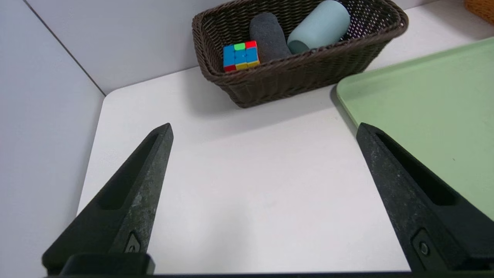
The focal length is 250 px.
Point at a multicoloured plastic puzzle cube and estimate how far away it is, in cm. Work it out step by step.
Location: (241, 58)
Edges: (223, 59), (257, 53)
Apparent span = √((257 − 223)² + (59 − 53)²) = 35 px
Real span ≈ 5.4 cm
Distance = focal length × real span ÷ apparent span = 250 × 5.4 ÷ 35 = 38.6 cm
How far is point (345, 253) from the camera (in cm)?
26.7
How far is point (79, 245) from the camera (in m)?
0.06
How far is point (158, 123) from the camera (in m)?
0.44
